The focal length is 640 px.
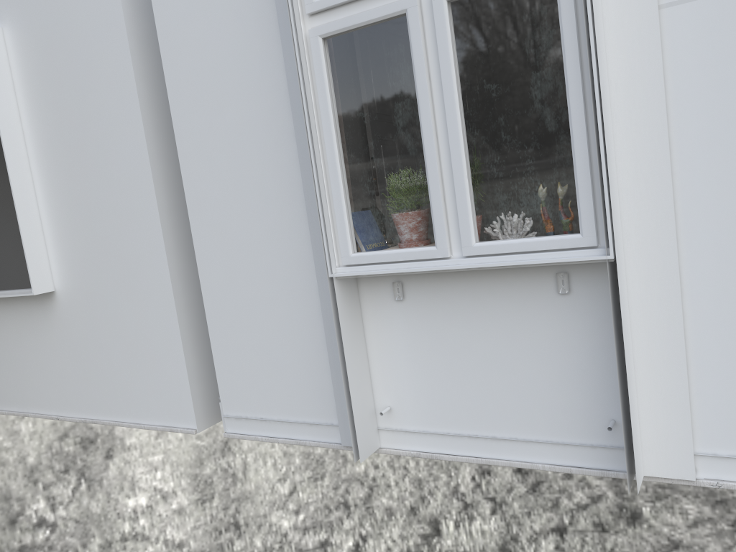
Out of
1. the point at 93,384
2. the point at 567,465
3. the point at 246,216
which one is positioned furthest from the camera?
the point at 93,384

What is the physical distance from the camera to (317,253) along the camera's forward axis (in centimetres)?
275

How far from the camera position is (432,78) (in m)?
2.26

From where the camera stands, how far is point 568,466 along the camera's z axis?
93.3 inches

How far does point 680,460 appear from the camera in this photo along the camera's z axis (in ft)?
7.05

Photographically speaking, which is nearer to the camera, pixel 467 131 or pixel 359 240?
pixel 467 131

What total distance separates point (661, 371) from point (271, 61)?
196 cm

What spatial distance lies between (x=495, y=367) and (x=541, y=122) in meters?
0.93

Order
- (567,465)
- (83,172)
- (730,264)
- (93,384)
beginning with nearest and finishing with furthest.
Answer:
(730,264)
(567,465)
(83,172)
(93,384)

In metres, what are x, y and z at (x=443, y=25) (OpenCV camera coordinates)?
(0.26, -0.85, 2.18)

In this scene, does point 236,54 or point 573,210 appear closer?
point 573,210

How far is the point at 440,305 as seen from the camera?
2.53m

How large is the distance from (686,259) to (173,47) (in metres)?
2.38

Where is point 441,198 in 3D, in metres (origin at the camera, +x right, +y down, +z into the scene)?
(0.27, -0.27, 2.30)

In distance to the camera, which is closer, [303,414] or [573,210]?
[573,210]

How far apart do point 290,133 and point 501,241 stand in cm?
108

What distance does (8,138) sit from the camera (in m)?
3.60

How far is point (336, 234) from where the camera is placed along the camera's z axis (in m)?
2.58

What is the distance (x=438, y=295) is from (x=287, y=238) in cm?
76

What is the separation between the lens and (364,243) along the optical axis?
252cm

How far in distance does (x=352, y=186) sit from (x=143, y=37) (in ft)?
5.06

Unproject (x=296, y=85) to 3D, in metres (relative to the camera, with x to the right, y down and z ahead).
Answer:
(-0.30, -0.79, 2.66)

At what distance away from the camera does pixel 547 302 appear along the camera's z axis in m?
2.31
